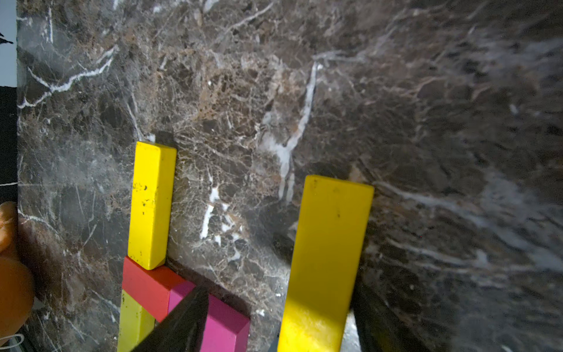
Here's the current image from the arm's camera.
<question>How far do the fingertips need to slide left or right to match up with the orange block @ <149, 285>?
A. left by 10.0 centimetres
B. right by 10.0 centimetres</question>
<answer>A.</answer>
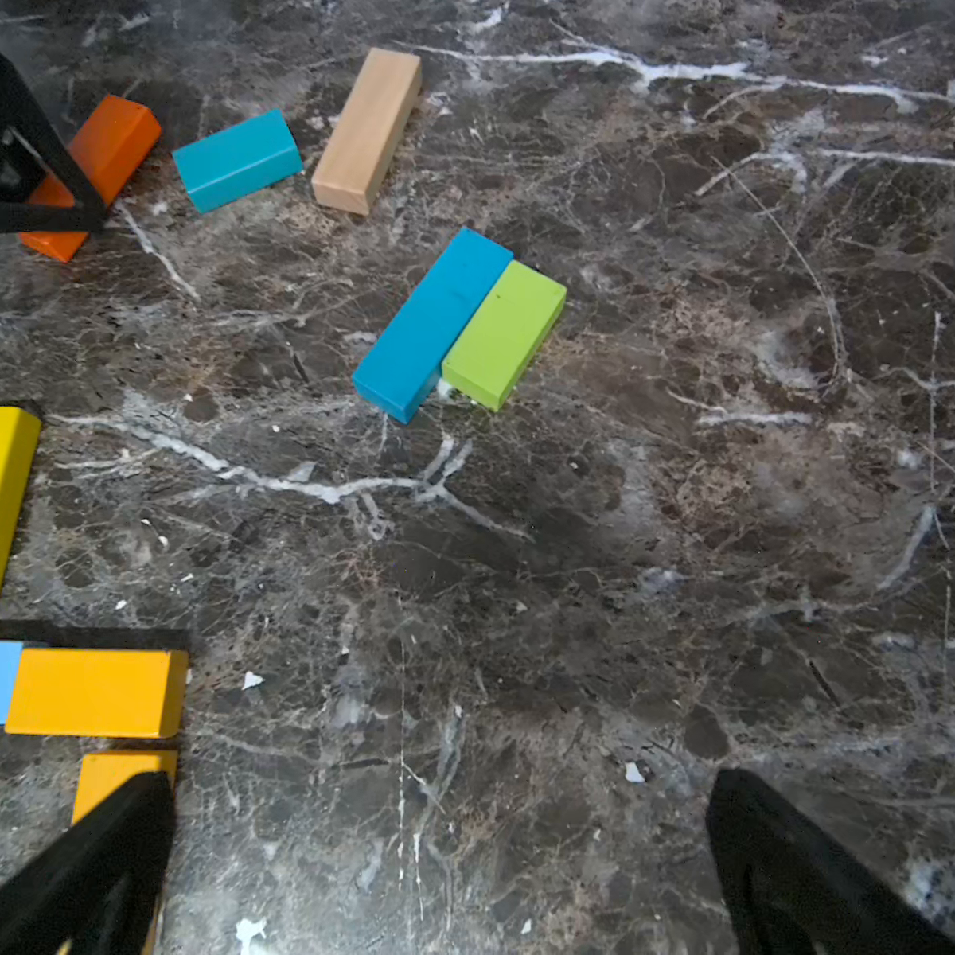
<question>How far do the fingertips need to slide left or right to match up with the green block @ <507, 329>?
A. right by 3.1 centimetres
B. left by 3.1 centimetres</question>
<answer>A.</answer>
